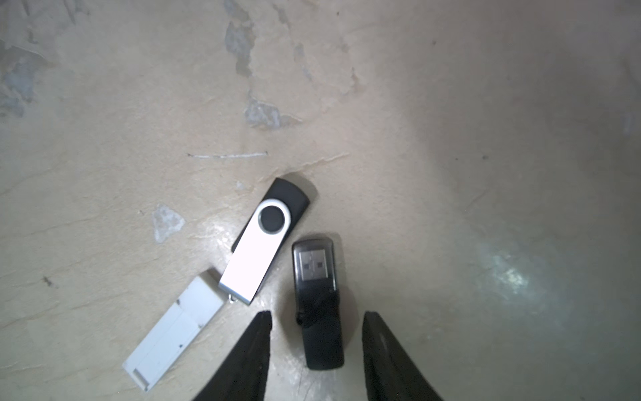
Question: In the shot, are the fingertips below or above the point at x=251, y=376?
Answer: above

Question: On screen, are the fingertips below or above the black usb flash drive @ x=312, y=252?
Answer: below

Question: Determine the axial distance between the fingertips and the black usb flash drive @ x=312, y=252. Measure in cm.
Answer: 1.9 centimetres

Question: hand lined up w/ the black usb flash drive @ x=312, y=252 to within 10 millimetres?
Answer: no

